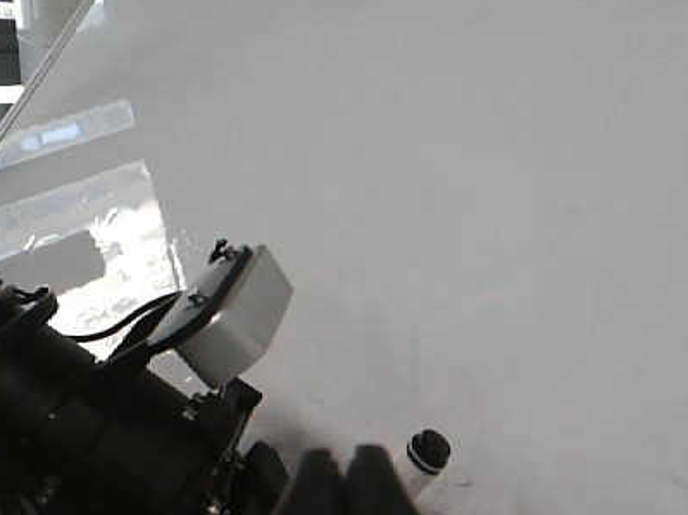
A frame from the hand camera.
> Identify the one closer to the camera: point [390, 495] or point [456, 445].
point [390, 495]
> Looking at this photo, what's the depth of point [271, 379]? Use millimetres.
446
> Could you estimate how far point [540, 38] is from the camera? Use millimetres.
434
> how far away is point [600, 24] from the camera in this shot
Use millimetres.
411
